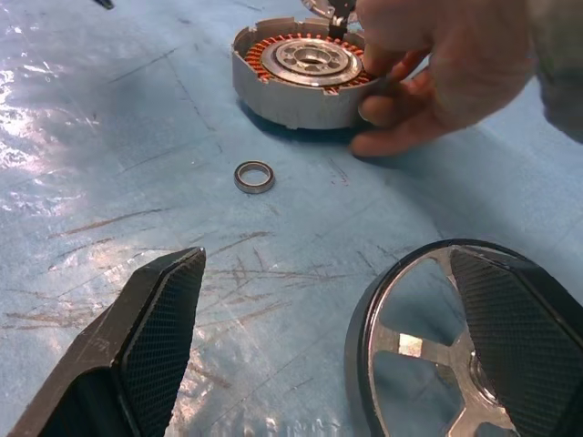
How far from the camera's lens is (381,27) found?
151 mm

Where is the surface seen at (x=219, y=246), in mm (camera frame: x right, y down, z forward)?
(-30, 12, 161)

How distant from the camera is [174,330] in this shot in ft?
0.252

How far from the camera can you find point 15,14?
0.916 ft

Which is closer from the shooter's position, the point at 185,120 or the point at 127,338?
the point at 127,338

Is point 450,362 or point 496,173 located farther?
point 496,173

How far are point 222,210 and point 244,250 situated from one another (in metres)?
0.026

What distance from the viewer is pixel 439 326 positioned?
0.150 m

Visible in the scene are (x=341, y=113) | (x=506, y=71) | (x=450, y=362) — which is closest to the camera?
(x=450, y=362)

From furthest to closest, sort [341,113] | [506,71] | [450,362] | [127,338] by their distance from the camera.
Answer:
[341,113] → [506,71] → [450,362] → [127,338]

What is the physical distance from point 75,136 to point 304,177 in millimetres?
129

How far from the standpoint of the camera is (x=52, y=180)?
17.6 centimetres

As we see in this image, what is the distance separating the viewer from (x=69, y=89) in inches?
8.85

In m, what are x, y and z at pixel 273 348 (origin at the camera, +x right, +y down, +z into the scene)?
(-0.005, 0.048, 0.135)

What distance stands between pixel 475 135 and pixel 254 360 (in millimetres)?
202

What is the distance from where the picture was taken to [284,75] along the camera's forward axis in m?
0.202

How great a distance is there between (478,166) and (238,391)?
0.185 metres

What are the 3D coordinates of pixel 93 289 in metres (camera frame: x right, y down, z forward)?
(-0.077, 0.028, 0.142)

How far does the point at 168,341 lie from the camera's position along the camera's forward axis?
7.3 cm

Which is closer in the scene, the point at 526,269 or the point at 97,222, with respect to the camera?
the point at 526,269

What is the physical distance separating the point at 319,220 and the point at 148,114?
0.125 m

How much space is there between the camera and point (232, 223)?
170 millimetres

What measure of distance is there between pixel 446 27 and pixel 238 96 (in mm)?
138
